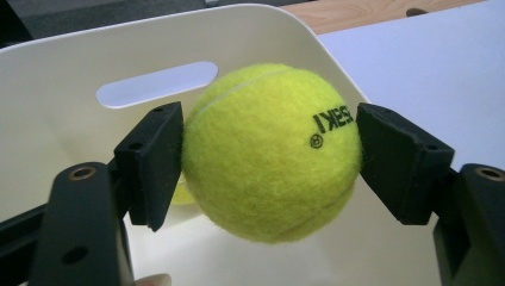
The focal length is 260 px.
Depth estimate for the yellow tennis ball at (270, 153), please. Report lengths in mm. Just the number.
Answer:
84
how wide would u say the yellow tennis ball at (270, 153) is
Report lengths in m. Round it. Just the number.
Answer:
0.07
